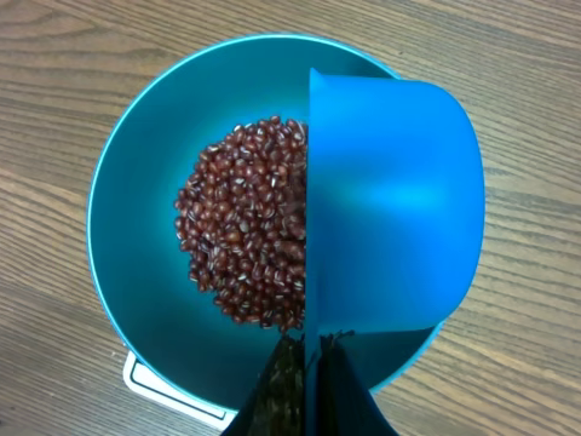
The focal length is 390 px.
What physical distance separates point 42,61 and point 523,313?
1.254ft

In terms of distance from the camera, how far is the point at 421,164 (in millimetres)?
95

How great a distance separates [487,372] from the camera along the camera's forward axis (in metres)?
0.255

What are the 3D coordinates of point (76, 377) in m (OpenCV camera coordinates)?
(-0.147, 0.110, 0.282)

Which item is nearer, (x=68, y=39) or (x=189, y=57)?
(x=189, y=57)

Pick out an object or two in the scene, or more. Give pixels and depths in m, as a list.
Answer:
- beans [243,230]: 0.218 m
- small blue scoop [390,207]: 0.094 m
- bowl [134,230]: 0.204 m

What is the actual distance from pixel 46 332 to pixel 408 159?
29.1 cm

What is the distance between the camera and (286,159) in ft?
0.718

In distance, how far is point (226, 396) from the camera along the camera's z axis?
0.174 m

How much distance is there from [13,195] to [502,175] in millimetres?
344

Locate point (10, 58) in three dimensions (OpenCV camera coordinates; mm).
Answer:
(-201, -115, 297)

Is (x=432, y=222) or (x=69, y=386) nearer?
(x=432, y=222)

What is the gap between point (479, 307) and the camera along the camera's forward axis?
25.7 centimetres

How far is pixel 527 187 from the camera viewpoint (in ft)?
0.842

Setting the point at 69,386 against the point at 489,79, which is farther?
the point at 69,386

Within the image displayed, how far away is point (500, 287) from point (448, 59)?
0.530 feet

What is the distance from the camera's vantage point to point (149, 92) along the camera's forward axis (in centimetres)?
17.7

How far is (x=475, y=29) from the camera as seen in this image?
0.264 meters
